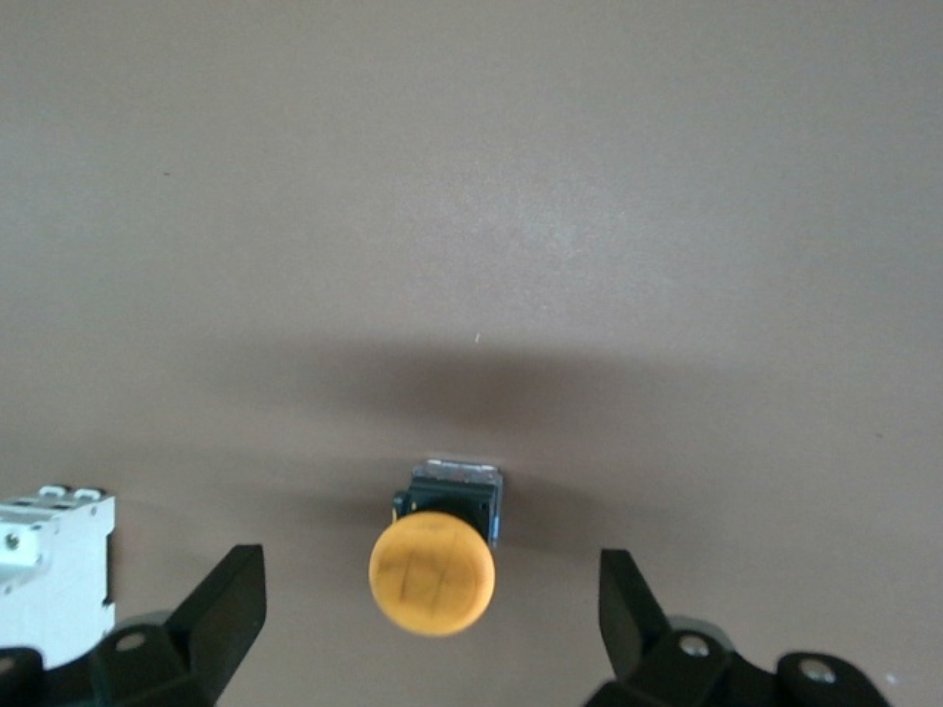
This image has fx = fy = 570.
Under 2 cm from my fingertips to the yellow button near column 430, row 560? yes
